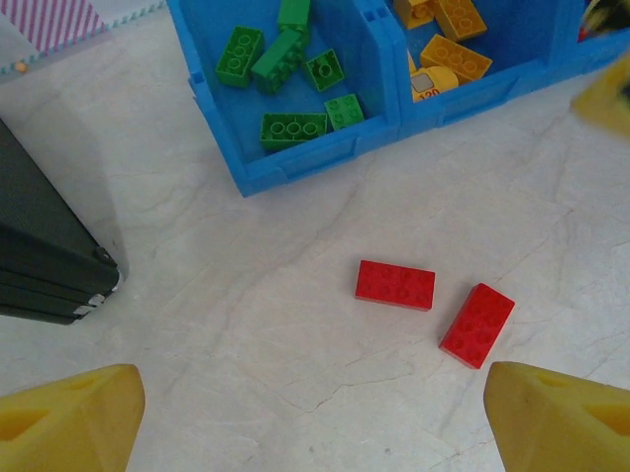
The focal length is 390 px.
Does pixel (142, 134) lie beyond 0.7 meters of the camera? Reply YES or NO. NO
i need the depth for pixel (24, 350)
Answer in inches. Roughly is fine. around 14 inches
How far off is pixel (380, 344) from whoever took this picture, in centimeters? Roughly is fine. around 33 centimeters
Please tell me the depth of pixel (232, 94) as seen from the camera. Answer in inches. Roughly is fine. around 17 inches
